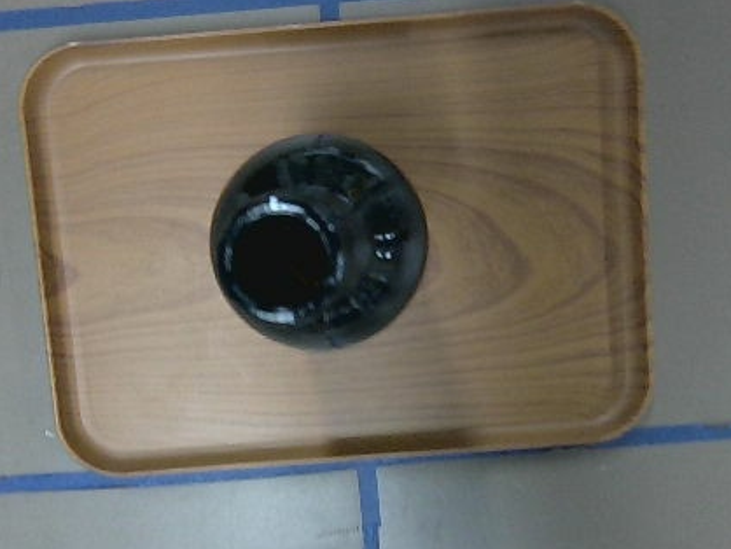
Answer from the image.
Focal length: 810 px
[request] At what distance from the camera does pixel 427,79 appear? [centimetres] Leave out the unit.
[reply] 41.6
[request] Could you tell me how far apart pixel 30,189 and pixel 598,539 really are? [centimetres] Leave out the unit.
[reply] 35.2
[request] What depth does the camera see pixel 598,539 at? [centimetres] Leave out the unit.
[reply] 43.4
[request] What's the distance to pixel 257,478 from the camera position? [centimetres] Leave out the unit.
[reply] 43.3
